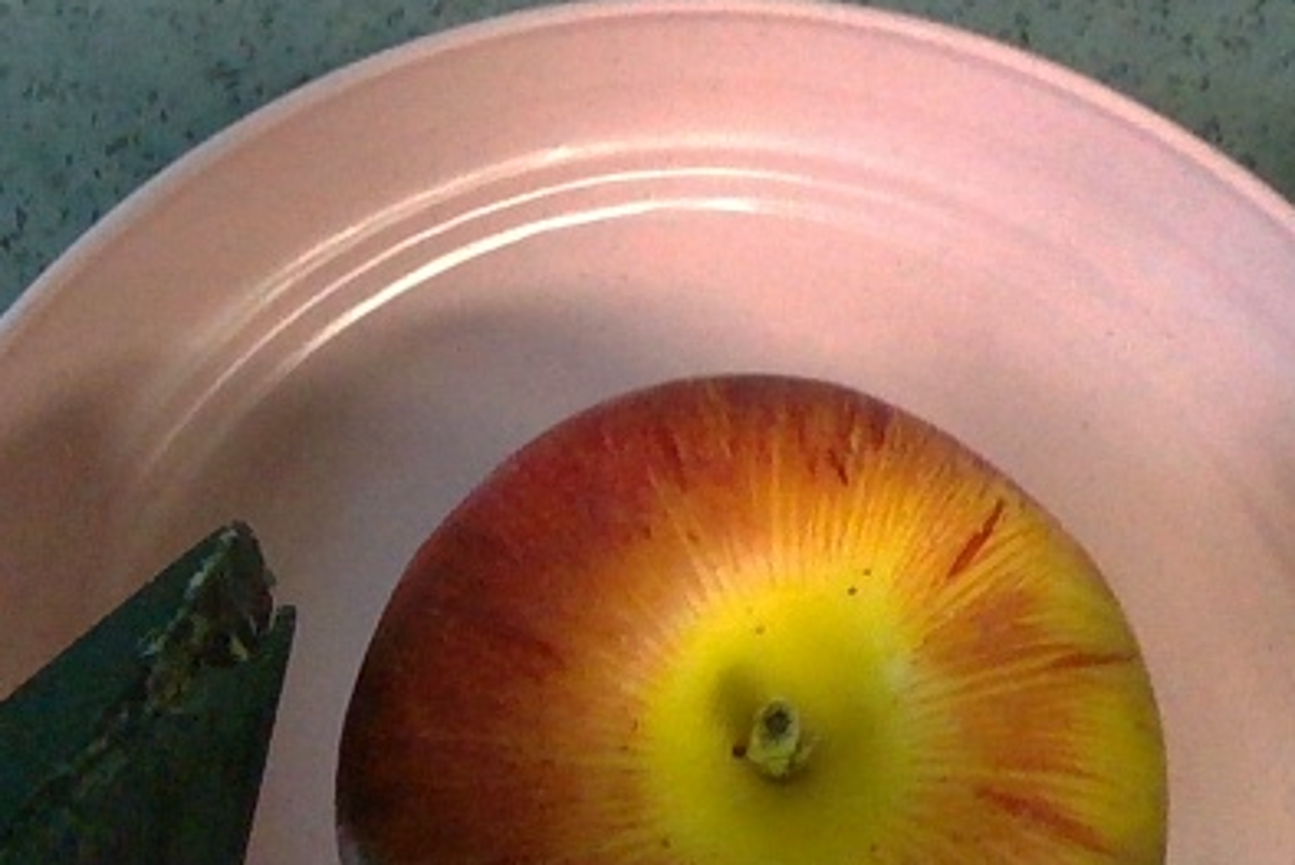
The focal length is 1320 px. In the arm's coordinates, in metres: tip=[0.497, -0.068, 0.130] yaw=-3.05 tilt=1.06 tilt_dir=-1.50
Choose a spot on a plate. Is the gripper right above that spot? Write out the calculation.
Plate: pixel (616, 198)
Spot straight below the gripper: (794, 541)
Error right in the picture ≈ -0.015 m
Error up in the picture ≈ 0.067 m
Picture right, in the arm's axes = (cos(yaw), sin(yaw)) = (cos(-3.05), sin(-3.05)) = (-0.996, -0.091)
Picture up, in the arm's axes = (-sin(yaw), cos(yaw)) = (0.091, -0.996)
Move = error right × picture right + error up × picture up = -0.015 × (-0.996, -0.091) + 0.067 × (0.091, -0.996) = (0.021, -0.065) m
Target = tip + move = (0.497, -0.068) + (0.021, -0.065) = (0.518, -0.133) m
Distance to move = √(0.021² + (-0.065)²) = 0.068 m
Lined up (within 0.02 m)? 0.068 ≥ 0.02, so no
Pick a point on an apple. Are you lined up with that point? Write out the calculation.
Apple: pixel (751, 725)
Spot straight below the gripper: (794, 541)
Error right in the picture ≈ -0.003 m
Error up in the picture ≈ -0.014 m
Picture right, in the arm's axes = (cos(yaw), sin(yaw)) = (cos(-3.05), sin(-3.05)) = (-0.996, -0.091)
Picture up, in the arm's axes = (-sin(yaw), cos(yaw)) = (0.091, -0.996)
Move = error right × picture right + error up × picture up = -0.003 × (-0.996, -0.091) + (-0.014) × (0.091, -0.996) = (0.002, 0.014) m
Target = tip + move = (0.497, -0.068) + (0.002, 0.014) = (0.499, -0.054) m
Distance to move = √(0.002² + 0.014²) = 0.014 m
Lined up (within 0.02 m)? 0.014 < 0.02, so yes
